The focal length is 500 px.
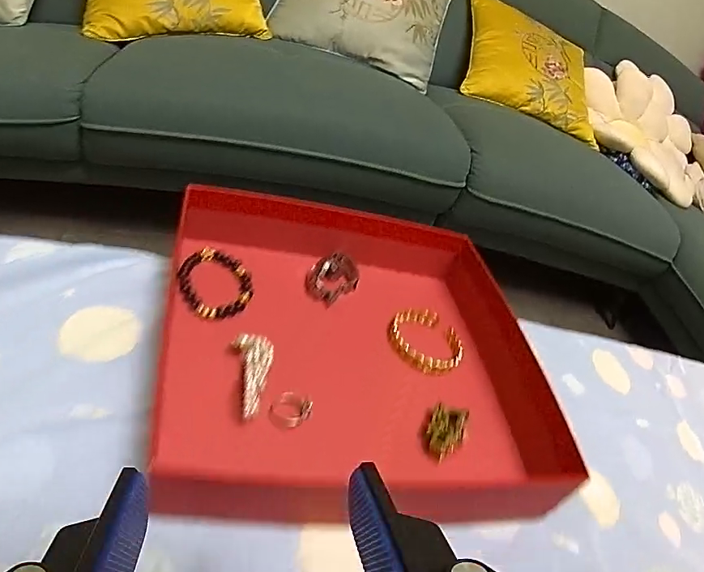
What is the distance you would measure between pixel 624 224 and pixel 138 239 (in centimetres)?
110.0

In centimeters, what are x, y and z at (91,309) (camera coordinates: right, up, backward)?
(-16.8, -1.2, -29.5)

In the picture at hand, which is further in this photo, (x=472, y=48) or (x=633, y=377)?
(x=472, y=48)

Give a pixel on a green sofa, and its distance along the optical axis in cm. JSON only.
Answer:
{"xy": [249, 112], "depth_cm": 79.6}

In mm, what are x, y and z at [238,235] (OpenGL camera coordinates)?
(-88, 41, -390)

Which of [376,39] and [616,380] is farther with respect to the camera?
[376,39]

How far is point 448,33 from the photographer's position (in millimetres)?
1252

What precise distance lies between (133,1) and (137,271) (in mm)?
901

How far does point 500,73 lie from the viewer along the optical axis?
3.968 feet

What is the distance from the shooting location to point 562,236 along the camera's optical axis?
1.023m

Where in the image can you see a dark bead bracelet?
(216,296)

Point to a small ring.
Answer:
(291, 411)

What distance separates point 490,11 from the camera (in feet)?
4.102

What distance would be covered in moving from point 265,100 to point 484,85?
2.187 feet

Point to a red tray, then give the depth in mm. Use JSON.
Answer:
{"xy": [492, 290], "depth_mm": 388}

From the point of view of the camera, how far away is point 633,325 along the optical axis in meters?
1.414

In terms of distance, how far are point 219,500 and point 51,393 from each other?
0.395 ft

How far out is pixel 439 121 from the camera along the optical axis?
96.9cm

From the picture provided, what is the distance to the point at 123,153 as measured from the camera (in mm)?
769

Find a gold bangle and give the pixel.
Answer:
(427, 343)

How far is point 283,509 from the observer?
21.3 centimetres

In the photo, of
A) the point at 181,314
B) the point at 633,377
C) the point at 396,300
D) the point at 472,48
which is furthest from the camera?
the point at 472,48
